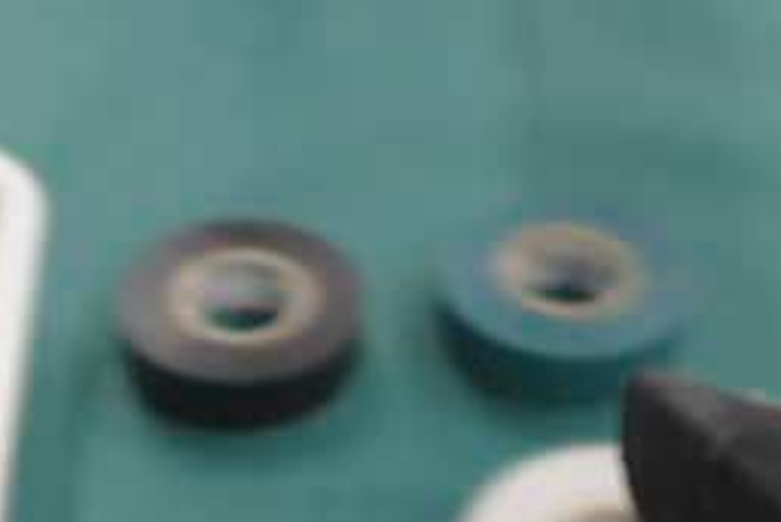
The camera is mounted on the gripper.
required jaw opening for the blue tape roll at <559, 300> (cm): 7
